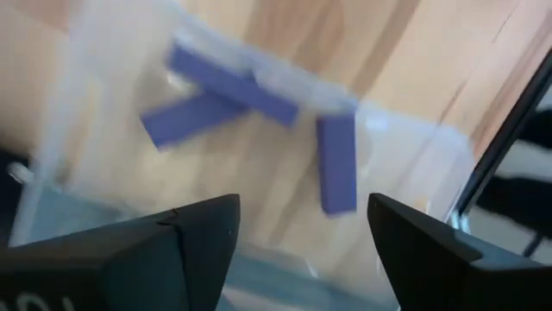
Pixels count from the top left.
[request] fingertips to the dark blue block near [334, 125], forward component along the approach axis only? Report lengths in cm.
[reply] 9.9 centimeters
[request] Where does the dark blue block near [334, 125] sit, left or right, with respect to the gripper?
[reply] Right
